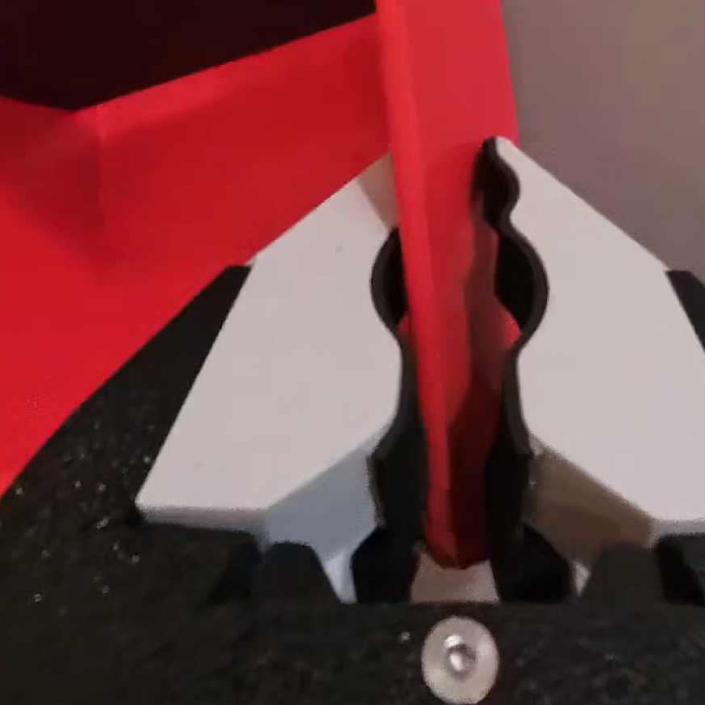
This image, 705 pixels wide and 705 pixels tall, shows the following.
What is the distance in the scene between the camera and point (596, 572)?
2.43 inches

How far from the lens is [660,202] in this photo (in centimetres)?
16.5

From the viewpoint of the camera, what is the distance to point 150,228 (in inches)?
10.42

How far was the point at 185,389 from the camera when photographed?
3.25 inches

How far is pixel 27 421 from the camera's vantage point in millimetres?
263

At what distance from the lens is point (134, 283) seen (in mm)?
271

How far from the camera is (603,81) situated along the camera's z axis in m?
0.168

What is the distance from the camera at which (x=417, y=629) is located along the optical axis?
0.189ft
